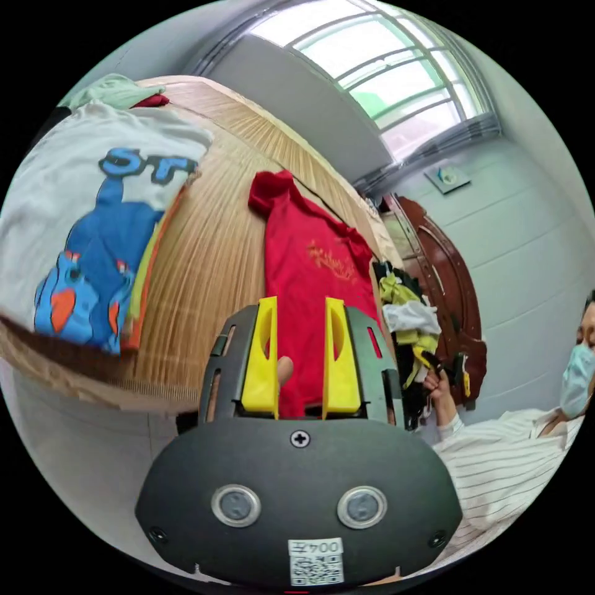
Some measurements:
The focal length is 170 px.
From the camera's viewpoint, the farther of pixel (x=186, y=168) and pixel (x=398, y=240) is pixel (x=398, y=240).
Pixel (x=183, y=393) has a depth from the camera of nineteen centimetres.
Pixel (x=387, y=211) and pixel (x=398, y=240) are fifty-five centimetres apart.
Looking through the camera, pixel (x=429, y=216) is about one hundred seventy centimetres away.
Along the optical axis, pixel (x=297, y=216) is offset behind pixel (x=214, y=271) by twenty-five centimetres.
